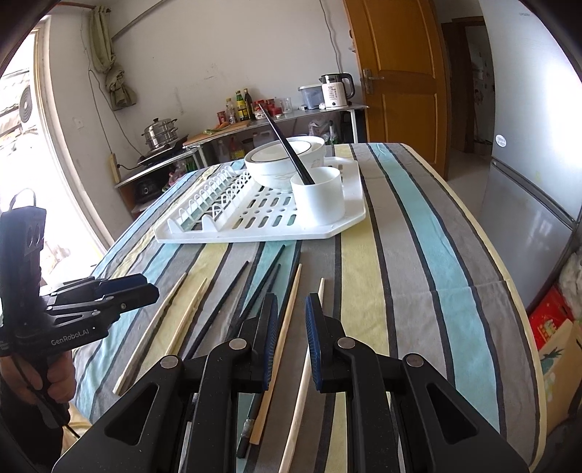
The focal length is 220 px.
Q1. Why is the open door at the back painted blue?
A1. The open door isn't blue; it's an orange-brown wood colour.

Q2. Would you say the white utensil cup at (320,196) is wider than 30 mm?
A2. yes

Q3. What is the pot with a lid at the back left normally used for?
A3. Cooking

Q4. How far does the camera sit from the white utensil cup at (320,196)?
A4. 273 mm

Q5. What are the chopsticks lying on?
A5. A striped tablecloth

